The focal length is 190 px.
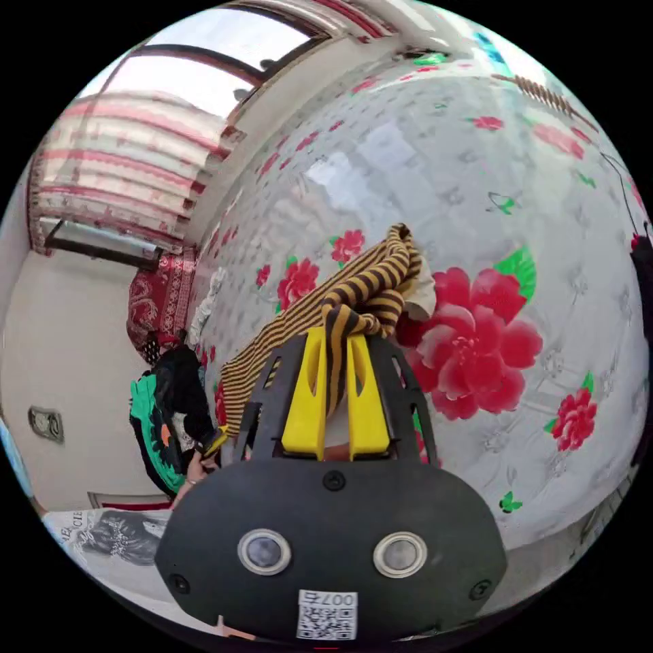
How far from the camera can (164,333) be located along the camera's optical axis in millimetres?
1227

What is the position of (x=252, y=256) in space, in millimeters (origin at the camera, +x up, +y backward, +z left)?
(285, -627, 275)

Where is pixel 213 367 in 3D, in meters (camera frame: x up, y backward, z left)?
(-0.139, -0.715, 0.484)

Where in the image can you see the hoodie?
[371,286]

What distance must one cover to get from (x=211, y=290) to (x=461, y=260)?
3.387 ft

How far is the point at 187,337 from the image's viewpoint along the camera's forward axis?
123.0 cm

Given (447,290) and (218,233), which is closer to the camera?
(447,290)

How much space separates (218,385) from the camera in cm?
65.4

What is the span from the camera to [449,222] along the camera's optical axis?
224mm

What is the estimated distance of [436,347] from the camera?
0.223 metres

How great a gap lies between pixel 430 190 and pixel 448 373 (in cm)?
30.1

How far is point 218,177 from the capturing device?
3.358 feet

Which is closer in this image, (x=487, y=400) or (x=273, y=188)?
(x=487, y=400)

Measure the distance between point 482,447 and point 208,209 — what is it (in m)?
2.046

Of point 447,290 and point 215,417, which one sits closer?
point 447,290

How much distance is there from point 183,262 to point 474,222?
2.116 metres

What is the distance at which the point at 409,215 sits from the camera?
0.271 metres

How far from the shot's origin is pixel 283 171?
652 mm
